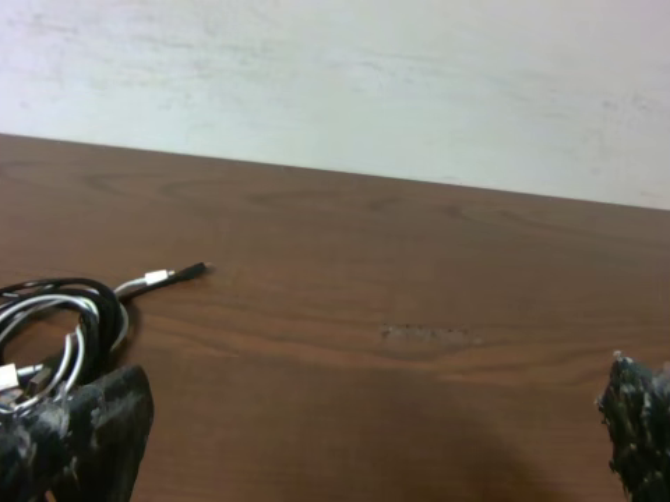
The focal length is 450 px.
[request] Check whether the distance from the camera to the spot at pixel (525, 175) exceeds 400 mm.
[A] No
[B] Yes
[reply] B
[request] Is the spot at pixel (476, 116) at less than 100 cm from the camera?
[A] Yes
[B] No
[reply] A
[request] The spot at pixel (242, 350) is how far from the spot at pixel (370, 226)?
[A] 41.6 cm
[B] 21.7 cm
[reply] B
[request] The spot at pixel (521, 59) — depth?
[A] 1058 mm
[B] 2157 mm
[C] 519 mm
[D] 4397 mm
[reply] C
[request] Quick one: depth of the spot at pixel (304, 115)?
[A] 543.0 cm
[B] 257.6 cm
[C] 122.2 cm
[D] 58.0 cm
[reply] D
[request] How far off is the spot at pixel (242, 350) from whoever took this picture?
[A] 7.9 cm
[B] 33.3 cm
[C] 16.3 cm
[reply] B
